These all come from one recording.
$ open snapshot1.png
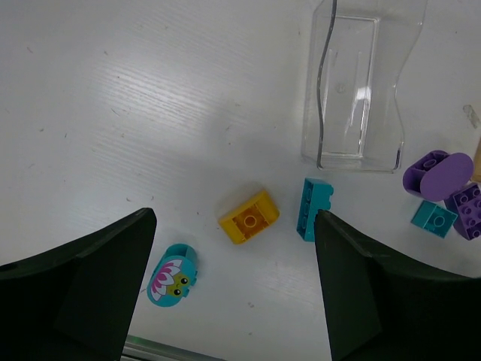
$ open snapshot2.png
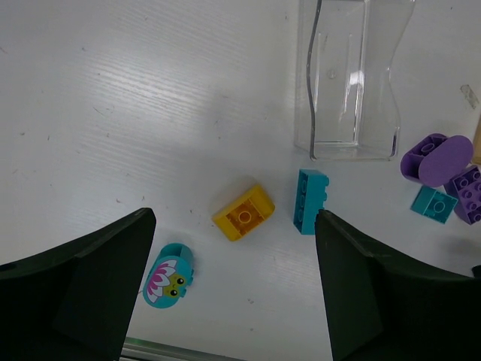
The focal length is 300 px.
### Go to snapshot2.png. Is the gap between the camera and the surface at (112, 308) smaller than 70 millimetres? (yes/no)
No.

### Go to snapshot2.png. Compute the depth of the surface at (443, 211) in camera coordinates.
327 millimetres.

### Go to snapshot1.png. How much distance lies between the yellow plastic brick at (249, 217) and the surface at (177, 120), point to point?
125 millimetres.

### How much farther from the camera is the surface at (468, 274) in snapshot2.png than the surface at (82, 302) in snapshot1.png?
286 millimetres.

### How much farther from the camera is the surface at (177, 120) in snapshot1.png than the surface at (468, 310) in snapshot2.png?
259 millimetres.

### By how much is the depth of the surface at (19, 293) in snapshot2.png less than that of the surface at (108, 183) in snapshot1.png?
249 millimetres.

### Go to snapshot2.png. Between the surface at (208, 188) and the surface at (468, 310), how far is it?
277 millimetres.

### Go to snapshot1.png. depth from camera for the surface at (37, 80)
287 millimetres.

